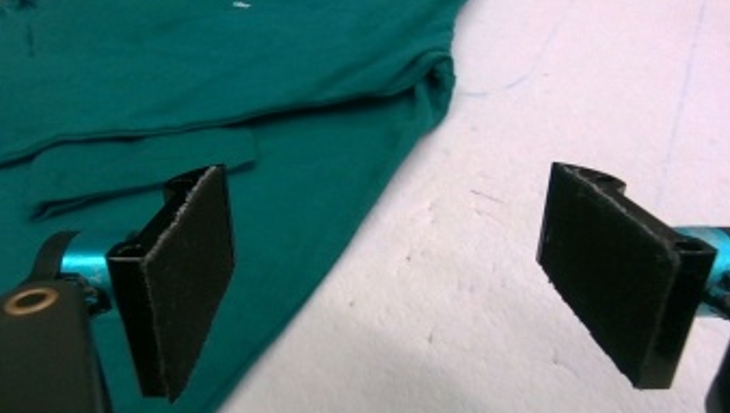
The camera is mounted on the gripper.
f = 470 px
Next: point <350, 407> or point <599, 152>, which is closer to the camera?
point <350, 407>
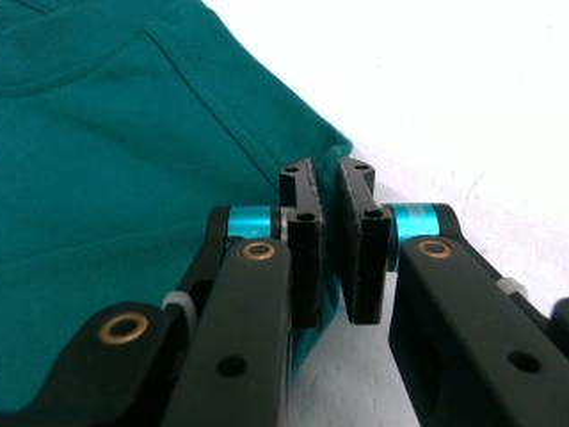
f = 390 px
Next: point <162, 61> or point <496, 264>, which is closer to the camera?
point <496, 264>
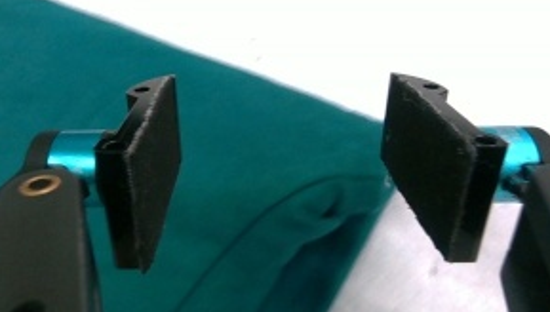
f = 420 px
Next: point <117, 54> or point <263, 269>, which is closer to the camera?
point <263, 269>
